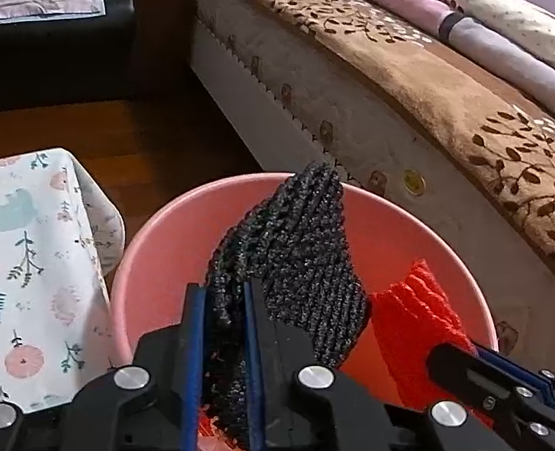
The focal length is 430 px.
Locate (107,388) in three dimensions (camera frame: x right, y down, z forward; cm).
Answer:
(-3.0, 3.1, 7.2)

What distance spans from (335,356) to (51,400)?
0.470ft

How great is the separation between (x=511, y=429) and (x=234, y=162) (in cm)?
111.5

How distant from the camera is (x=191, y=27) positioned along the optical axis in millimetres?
1216

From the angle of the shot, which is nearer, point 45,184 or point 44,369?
point 44,369

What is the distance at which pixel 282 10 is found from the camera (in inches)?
31.55

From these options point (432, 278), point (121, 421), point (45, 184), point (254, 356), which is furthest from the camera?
point (45, 184)

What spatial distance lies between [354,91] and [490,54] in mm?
288

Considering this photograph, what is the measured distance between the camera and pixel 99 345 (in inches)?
8.21

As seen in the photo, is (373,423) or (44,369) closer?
(373,423)

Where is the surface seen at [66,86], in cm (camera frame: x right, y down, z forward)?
(-63.1, -41.5, 114.4)

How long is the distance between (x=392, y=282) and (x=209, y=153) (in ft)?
3.100

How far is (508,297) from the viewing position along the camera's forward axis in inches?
18.79

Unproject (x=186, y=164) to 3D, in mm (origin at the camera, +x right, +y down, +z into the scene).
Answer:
(-242, -161, 1133)

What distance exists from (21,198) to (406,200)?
1.684ft

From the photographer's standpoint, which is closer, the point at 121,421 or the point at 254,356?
the point at 121,421

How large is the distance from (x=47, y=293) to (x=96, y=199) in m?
0.173

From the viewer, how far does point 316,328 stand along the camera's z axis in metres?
0.147

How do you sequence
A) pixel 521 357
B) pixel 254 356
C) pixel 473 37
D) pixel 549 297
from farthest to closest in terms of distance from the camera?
pixel 473 37 > pixel 521 357 > pixel 549 297 > pixel 254 356

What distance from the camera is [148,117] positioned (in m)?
1.246

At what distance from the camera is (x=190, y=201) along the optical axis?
0.263 m

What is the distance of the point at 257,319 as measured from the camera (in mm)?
102

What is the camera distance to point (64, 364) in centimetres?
20.0
